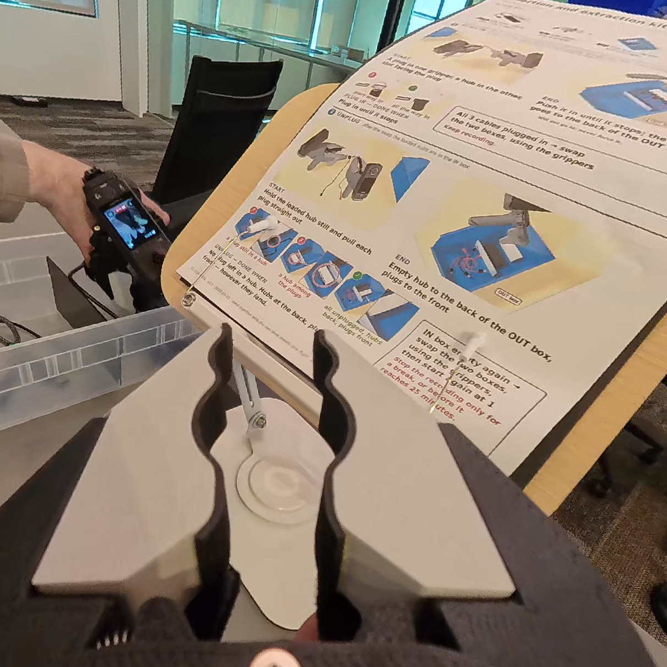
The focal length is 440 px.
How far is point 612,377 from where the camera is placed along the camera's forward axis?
0.841 feet

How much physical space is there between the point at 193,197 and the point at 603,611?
149.3 cm

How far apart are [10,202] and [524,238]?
1.439 feet

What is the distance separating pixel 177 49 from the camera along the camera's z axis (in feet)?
15.766

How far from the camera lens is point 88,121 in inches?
163.76

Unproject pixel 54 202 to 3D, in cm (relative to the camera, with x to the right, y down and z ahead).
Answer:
(-28.8, -13.1, 42.8)

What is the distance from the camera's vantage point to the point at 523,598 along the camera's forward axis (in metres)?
0.063

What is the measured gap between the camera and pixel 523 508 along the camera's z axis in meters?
0.078

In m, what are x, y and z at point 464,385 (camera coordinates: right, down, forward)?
(0.070, 0.032, 0.262)

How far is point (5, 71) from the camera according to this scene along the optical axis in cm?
393.0

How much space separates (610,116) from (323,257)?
0.662 feet

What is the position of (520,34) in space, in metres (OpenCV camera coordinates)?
(0.147, -0.242, 0.420)

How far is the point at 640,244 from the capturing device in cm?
27.8

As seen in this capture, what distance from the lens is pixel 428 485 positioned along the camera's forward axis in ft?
0.262

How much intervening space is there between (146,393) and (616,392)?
246 mm

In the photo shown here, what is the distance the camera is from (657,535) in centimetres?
154.7
